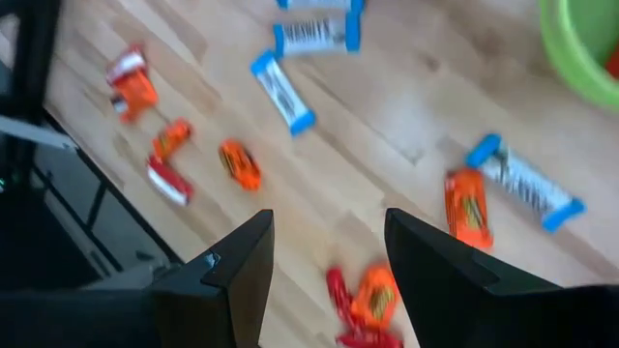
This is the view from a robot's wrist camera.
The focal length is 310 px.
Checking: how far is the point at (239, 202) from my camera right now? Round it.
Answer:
Estimated at 43 cm.
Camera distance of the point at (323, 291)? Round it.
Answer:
Maybe 40 cm.
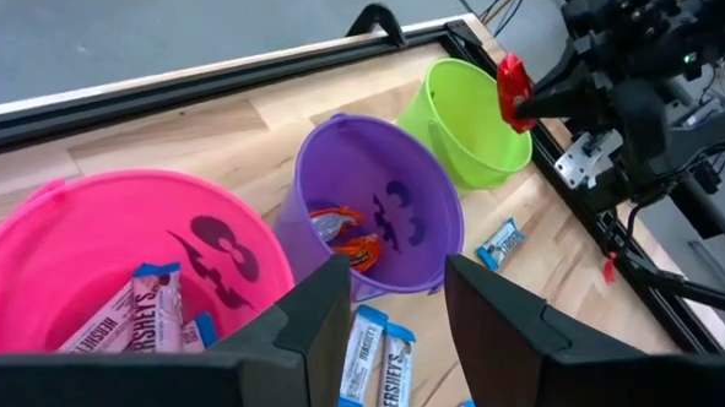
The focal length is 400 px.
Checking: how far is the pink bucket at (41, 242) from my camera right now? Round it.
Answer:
Estimated at 20 cm.
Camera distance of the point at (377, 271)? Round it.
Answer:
Maybe 38 cm.
